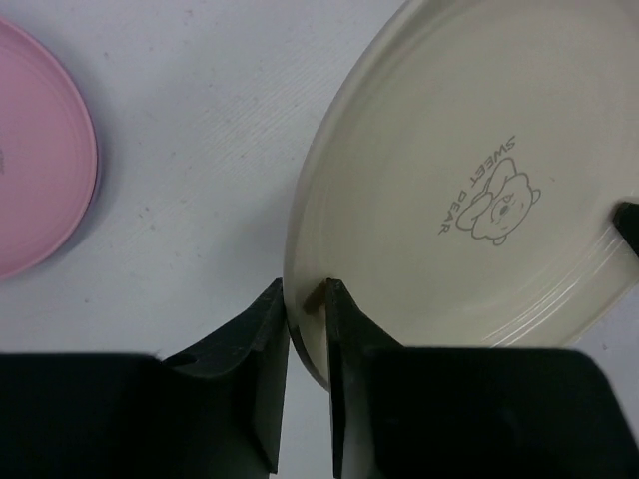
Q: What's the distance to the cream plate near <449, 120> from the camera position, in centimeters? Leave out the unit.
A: 13.9
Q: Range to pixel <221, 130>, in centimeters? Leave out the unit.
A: 33.4
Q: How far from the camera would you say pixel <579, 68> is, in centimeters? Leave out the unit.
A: 14.7
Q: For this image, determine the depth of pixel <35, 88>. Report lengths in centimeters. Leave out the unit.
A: 29.4
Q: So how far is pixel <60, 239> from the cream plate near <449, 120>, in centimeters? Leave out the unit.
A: 30.0
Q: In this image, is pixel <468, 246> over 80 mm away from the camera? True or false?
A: True
